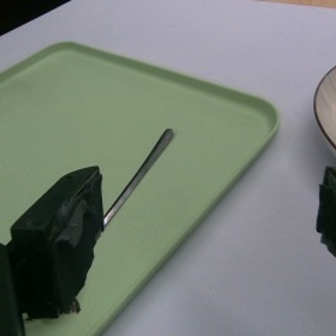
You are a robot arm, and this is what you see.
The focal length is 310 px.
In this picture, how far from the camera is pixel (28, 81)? 422 mm
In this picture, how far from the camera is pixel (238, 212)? 215 mm
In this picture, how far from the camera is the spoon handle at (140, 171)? 263 mm
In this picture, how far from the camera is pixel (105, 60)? 412 mm
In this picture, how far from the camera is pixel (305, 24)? 374 mm
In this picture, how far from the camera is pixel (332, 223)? 86 mm
